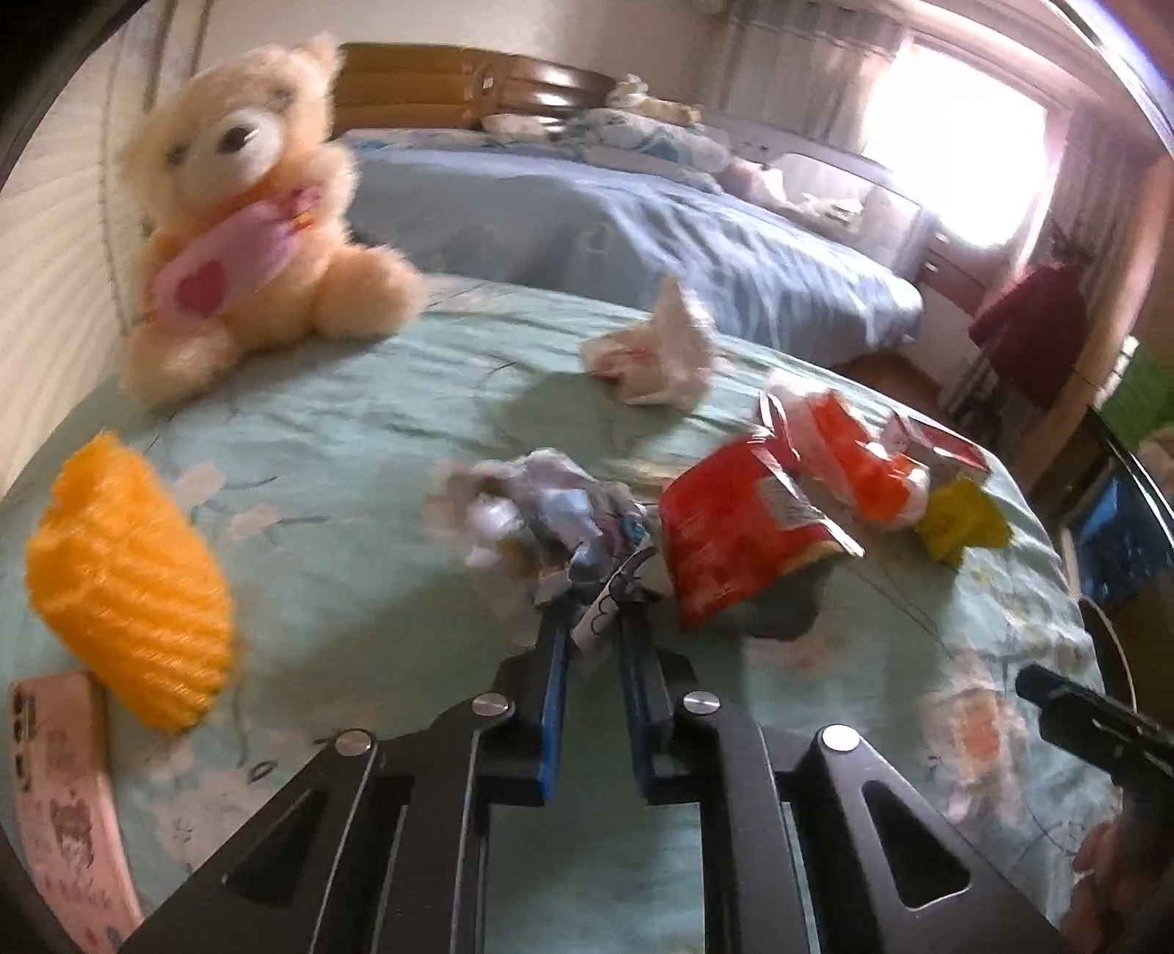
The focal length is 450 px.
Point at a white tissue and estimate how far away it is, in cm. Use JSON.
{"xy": [662, 359], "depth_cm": 21.5}
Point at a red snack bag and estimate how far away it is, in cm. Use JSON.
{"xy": [739, 525], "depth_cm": 11.7}
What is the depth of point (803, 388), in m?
0.235
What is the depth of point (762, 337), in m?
0.505
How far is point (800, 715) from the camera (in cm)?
13.5
